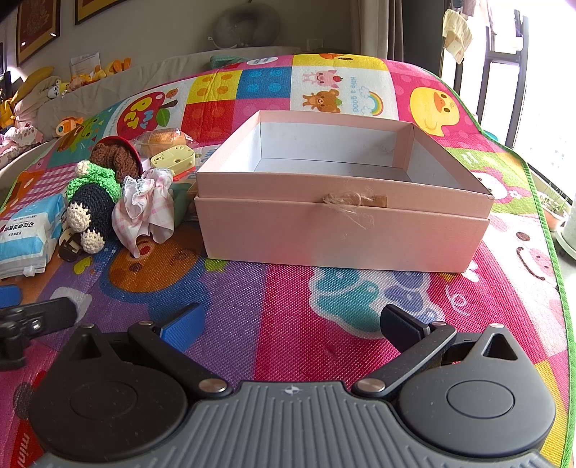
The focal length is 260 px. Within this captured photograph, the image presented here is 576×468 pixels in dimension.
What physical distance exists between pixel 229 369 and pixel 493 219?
1.004 ft

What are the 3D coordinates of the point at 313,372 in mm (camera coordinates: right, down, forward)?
(11, 67, 127)

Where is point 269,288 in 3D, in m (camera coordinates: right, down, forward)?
(-0.015, 0.030, 0.172)

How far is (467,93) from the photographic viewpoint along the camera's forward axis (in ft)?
8.069

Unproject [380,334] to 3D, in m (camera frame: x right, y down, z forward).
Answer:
(0.051, 0.053, 0.144)

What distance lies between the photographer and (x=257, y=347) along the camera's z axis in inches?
5.46

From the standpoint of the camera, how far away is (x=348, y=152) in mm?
319

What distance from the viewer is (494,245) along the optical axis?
0.209m

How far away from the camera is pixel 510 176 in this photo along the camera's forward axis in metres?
0.323

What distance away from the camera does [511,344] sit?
2.42 inches

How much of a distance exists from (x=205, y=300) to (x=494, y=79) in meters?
3.391

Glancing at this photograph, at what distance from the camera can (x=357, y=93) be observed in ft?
1.426

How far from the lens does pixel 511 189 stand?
295 mm

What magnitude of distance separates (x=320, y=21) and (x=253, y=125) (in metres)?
1.177

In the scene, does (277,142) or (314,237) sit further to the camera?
(277,142)

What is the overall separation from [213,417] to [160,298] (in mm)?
138

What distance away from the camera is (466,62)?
7.446 ft

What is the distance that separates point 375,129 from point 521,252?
0.222 metres

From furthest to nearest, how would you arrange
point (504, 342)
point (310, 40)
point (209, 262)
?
1. point (310, 40)
2. point (209, 262)
3. point (504, 342)

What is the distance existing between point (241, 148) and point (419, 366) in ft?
0.722

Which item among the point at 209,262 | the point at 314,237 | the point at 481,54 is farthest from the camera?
the point at 481,54

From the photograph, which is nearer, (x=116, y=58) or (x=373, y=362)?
(x=373, y=362)

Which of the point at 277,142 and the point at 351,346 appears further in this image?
the point at 277,142
